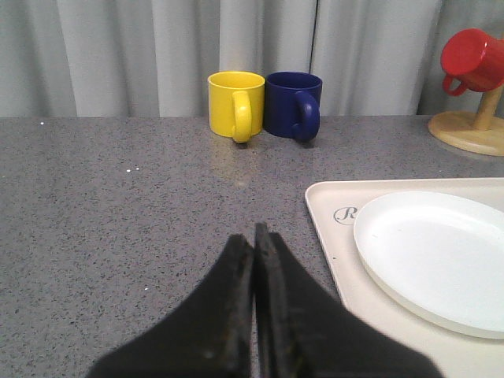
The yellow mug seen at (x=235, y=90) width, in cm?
8.4
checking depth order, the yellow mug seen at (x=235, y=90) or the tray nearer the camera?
tray
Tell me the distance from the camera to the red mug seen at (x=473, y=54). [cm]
50.9
